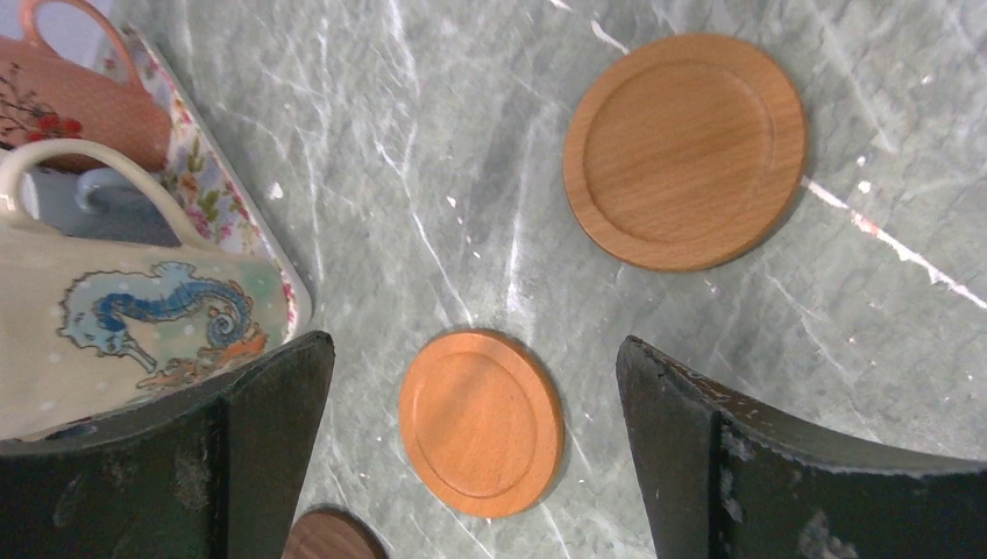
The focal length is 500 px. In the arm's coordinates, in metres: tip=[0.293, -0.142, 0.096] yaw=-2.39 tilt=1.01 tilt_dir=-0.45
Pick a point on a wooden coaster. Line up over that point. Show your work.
Wooden coaster: at (683, 156)
Spot straight below the gripper: (572, 326)
Gap right in the image ~ 0.048 m
Gap up in the image ~ 0.067 m
Image right, in the arm's axes = (cos(yaw), sin(yaw)) = (cos(-2.39), sin(-2.39)) = (-0.731, -0.683)
Image up, in the arm's axes = (-sin(yaw), cos(yaw)) = (0.683, -0.731)
Move = gap right * image right + gap up * image up = 0.048 * (-0.731, -0.683) + 0.067 * (0.683, -0.731) = (0.011, -0.082) m
Goal = tip + move = (0.293, -0.142) + (0.011, -0.082) = (0.304, -0.224) m
Distance to move = sqrt(0.011**2 + (-0.082)**2) = 0.083 m
Lined up before the move (within 0.02 m)? 0.083 >= 0.02, so no
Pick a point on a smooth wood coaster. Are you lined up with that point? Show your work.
Smooth wood coaster: at (331, 536)
Spot straight below the gripper: (572, 326)
Gap right in the image ~ -0.147 m
Gap up in the image ~ -0.128 m
Image right, in the arm's axes = (cos(yaw), sin(yaw)) = (cos(-2.39), sin(-2.39)) = (-0.731, -0.683)
Image up, in the arm's axes = (-sin(yaw), cos(yaw)) = (0.683, -0.731)
Move = gap right * image right + gap up * image up = -0.147 * (-0.731, -0.683) + (-0.128) * (0.683, -0.731) = (0.020, 0.194) m
Goal = tip + move = (0.293, -0.142) + (0.020, 0.194) = (0.313, 0.052) m
Distance to move = sqrt(0.020**2 + 0.194**2) = 0.195 m
Lined up (within 0.02 m)? 0.195 >= 0.02, so no
